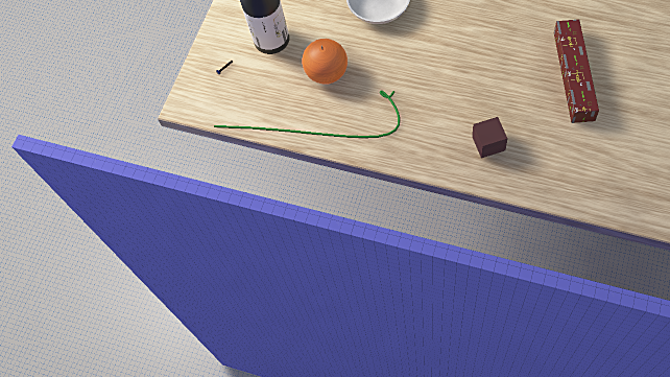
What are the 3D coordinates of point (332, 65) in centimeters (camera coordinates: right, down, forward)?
(-0.4, -21.5, 143.4)

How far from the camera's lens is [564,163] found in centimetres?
137.7

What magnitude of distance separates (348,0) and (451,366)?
0.695 meters

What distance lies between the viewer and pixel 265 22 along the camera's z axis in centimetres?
144.6

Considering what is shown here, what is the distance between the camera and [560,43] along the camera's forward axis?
1.436 m

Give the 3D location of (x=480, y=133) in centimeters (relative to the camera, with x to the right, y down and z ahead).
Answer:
(24.4, -9.3, 136.8)

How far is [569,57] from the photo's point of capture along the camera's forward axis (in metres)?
1.421

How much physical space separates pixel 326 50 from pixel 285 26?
114mm

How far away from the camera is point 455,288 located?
42.61 inches

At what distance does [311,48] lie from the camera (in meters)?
1.444

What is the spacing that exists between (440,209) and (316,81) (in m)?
1.018

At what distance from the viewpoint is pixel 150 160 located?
8.404ft

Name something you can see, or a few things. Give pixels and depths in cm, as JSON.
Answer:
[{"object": "bottle", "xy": [263, 13], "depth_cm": 142.2}, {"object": "block", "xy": [489, 137], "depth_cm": 136.3}, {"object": "box", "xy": [575, 71], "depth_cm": 140.8}]

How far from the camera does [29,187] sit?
2564 millimetres
